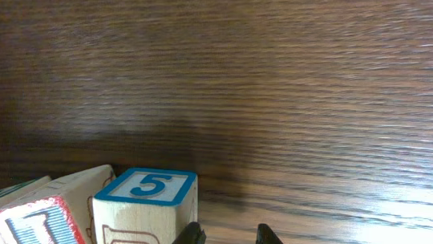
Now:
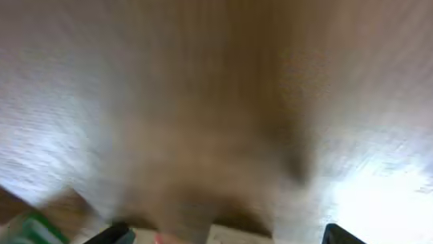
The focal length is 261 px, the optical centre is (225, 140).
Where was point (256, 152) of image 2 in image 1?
[191, 65]
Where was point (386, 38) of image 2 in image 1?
out of view
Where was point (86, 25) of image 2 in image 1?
out of view
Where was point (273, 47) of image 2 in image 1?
out of view
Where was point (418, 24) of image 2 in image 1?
out of view
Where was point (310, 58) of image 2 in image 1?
out of view
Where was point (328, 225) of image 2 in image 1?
on the gripper
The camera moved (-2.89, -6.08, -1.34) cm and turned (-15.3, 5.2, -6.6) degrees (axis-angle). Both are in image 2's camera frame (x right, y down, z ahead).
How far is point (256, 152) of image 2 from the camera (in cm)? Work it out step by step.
In image 1: (191, 65)
Lens distortion: small
Corrected for the turn = (191, 65) rotated by (15.3, -5.2, 6.6) degrees = (175, -26)
Shift in y = -26 − 152 = -178 px
Pixels from centre = -26 − 140 = -166 px
Depth = (focal length × move down − pixels from centre × move ahead) ÷ shift = (261 × (-6.08) − (-166) × (-1.34)) ÷ (-178) = (-1586.88 − 222.44) ÷ (-178) = -1809.32 ÷ (-178) = 10.2 cm
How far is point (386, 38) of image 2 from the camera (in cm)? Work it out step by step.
In image 1: out of view, so can't triangulate
Depth by eye ≈ 7.7 cm
